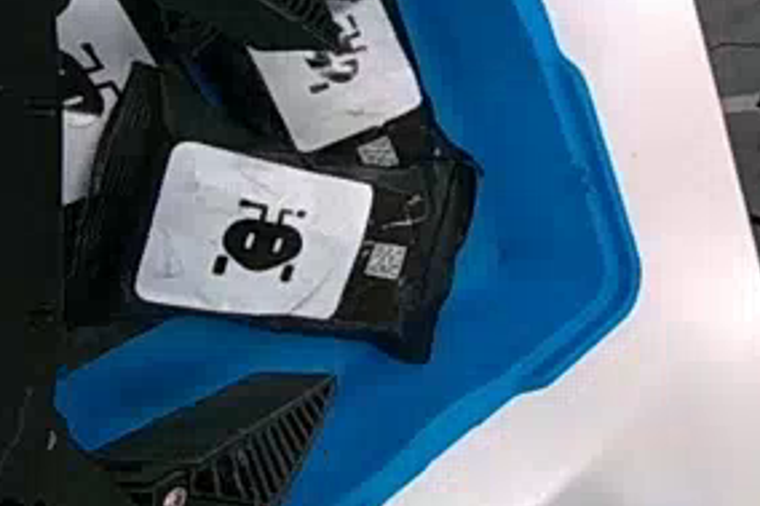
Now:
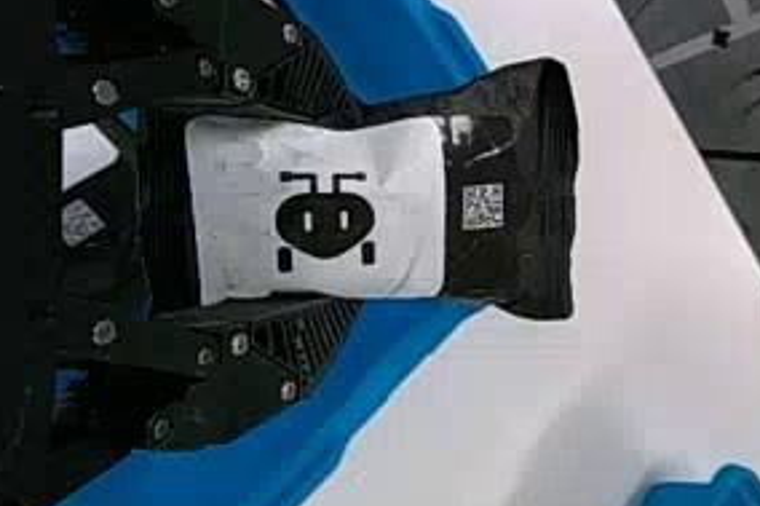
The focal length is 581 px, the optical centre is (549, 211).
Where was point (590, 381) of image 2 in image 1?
[601, 454]
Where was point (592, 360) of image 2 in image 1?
[609, 432]
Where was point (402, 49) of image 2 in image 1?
[517, 92]
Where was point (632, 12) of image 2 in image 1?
hidden
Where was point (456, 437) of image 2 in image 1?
[462, 493]
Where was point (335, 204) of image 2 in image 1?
moved
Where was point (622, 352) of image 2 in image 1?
[638, 428]
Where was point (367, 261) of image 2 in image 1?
moved
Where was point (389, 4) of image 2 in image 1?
[519, 45]
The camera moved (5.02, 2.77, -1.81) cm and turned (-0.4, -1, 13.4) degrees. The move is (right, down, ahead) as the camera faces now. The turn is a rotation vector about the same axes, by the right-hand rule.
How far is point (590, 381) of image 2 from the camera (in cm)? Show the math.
Same point in image 1: (601, 454)
Lens distortion: small
Corrected for the turn = (601, 454) rotated by (0.4, 1, -13.4) degrees = (665, 430)
Parallax in x = 665 - 590 = 75 px
Pixels from centre = 665 - 549 = 116 px
Depth = (focal length * move right - pixels from centre * move ahead) / parallax = (581 * 5.02 - 116 * (-1.81)) / 75 = (2916.62 - (-209.96)) / 75 = 3126.58 / 75 = 41.7 cm
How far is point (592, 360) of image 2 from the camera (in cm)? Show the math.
Same point in image 1: (609, 432)
Lens distortion: small
Corrected for the turn = (609, 432) rotated by (0.4, 1, -13.4) degrees = (668, 407)
Parallax in x = 668 - 592 = 76 px
Pixels from centre = 668 - 549 = 119 px
Depth = (focal length * move right - pixels from centre * move ahead) / parallax = (581 * 5.02 - 119 * (-1.81)) / 76 = (2916.62 - (-215.39)) / 76 = 3132.01 / 76 = 41.2 cm
